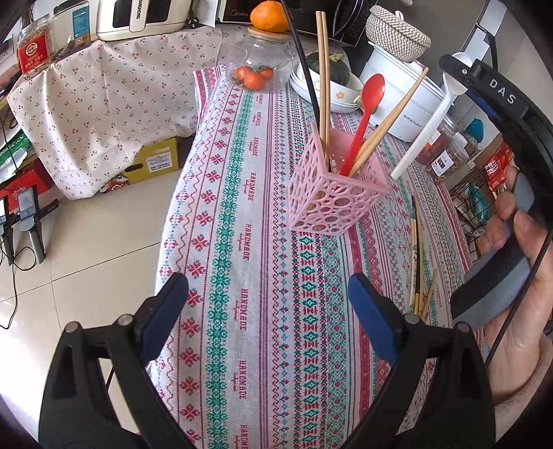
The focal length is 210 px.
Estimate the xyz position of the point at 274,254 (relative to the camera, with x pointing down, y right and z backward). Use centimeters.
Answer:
(3.8, 0.8, -22.0)

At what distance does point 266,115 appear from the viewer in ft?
1.084

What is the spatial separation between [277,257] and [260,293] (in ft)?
0.142

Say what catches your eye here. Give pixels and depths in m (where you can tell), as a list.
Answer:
- red spoon [366, 114]: 0.185 m
- dark squash [331, 65]
- pink perforated holder [333, 193]: 0.178 m
- patterned tablecloth [249, 276]: 0.202 m

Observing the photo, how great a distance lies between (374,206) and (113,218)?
0.623 metres

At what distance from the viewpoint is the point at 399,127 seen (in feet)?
1.262

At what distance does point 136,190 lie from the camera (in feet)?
1.770

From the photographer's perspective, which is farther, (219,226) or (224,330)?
(219,226)

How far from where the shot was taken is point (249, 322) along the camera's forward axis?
0.588 feet

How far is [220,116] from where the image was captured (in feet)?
0.987

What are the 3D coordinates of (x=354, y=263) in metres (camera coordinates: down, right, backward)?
(0.055, 0.105, -0.237)

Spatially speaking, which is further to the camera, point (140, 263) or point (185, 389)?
point (140, 263)

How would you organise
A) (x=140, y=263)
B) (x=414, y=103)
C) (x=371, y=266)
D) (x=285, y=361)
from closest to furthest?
(x=285, y=361)
(x=371, y=266)
(x=414, y=103)
(x=140, y=263)

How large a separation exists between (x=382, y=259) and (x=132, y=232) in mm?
561

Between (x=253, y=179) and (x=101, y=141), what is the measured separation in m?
0.417

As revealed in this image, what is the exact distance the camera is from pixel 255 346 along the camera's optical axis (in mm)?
169

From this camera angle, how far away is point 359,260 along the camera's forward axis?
241 millimetres

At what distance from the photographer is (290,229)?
9.35 inches
